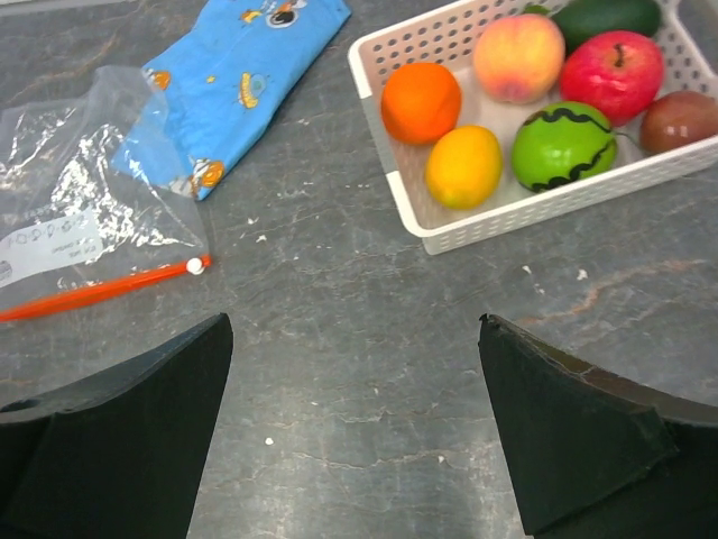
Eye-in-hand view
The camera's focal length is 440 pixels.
Q: whether pixel (x=172, y=494) is farther from the viewer than pixel (x=580, y=124)
Reply YES or NO.
A: NO.
Q: Find the distance between pixel (x=504, y=58) and the camera. (in millimeters)
A: ~390 mm.
Q: Which one is farther, camera-wise: pixel (x=283, y=240) or pixel (x=563, y=413)?
A: Pixel (x=283, y=240).
Q: What is the Euclidean distance between pixel (x=580, y=124) and pixel (x=563, y=413)? (in millimeters)
A: ~322 mm.
Q: Please give distance of pixel (x=283, y=240) from pixel (x=172, y=494). (in millimeters)
A: ~368 mm.
Q: If you stretched a string from pixel (x=504, y=58) straight to pixel (x=237, y=175), how long would it be? (in millimeters)
A: ~298 mm.
Q: Does pixel (x=237, y=175) lie beyond 300 mm of the camera? Reply YES or NO.
A: YES.
